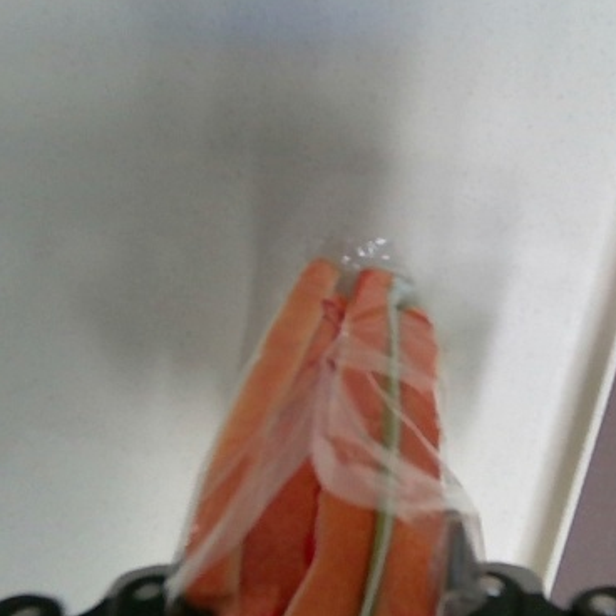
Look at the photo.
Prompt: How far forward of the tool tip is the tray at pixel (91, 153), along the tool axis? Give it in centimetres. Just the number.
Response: 4.6

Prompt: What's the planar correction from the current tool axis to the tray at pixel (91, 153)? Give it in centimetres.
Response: 7.6 to the left, then 9.3 up

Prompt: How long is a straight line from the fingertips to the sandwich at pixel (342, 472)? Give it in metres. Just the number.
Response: 0.045

